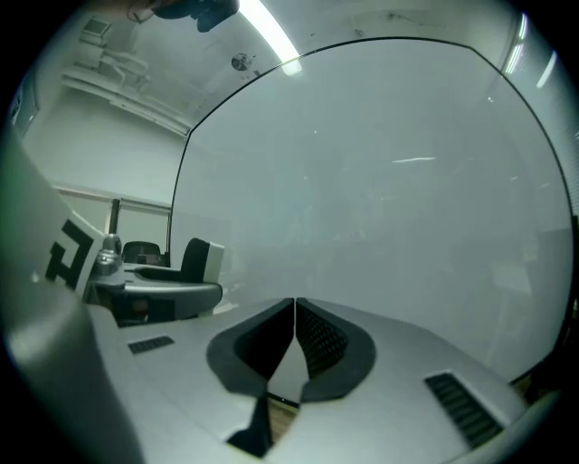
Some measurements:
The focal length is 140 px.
0.3 m: is the point at 392,250 farther than that from the camera?
Nope.
Range to the point at 217,112?
0.369 m.
Compute the depth of the point at 331,177 in camera coordinates.
0.166 m.
I want to know how far the point at 412,262 is from the camera.
0.115 m.
How far into the scene is the point at 313,233, counting from the camera?
0.169 m.
Check if the point at 274,149 is closer to camera than the point at 297,276.
Nope.
how far between the point at 297,276 and the point at 392,250
0.117 m.
